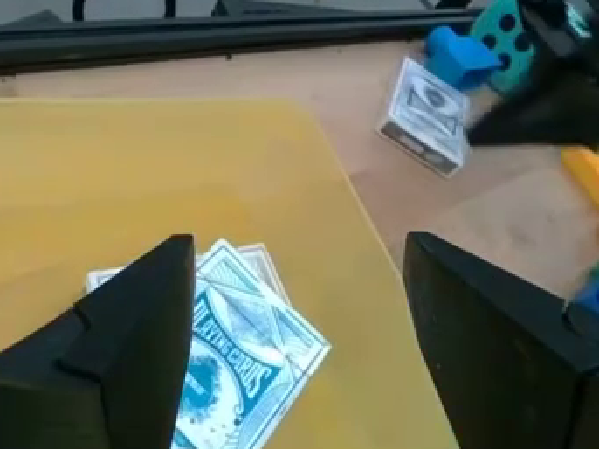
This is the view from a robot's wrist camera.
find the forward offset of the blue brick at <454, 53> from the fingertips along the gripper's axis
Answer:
Roughly 393 mm ahead of the tips.
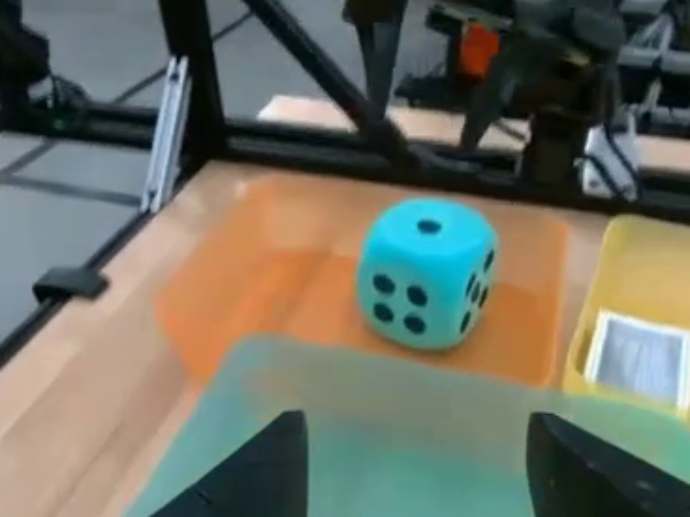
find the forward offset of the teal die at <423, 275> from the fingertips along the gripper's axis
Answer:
Roughly 291 mm ahead of the tips.
